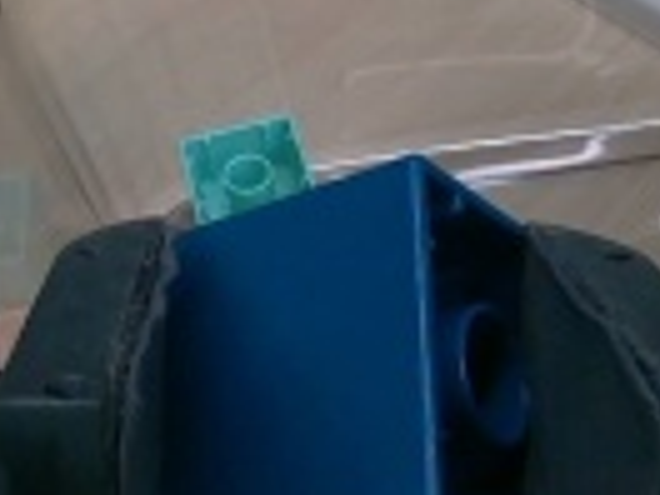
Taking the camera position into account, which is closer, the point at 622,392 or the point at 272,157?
the point at 622,392

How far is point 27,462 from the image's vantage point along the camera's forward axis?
7.4 centimetres

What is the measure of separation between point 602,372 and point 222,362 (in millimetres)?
35

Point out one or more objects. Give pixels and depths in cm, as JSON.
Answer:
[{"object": "dark blue block", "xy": [332, 377], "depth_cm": 9.3}]

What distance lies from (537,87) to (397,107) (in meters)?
0.042

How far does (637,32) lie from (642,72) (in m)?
0.014

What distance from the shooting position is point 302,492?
9.1 cm

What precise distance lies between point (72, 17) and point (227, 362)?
0.513 ft

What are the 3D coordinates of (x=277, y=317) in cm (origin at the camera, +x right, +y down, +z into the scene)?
(-0.5, 0.6, 9.8)

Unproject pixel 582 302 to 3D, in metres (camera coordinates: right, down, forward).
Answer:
(0.020, 0.004, 0.089)

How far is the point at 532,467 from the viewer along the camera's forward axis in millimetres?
96

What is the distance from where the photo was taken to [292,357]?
9.6 centimetres

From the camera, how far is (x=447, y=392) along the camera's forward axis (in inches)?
3.56

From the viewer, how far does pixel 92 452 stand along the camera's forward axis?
7.4cm

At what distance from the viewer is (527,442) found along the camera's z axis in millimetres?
97

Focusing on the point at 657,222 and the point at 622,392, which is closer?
the point at 622,392

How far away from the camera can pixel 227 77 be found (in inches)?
12.95
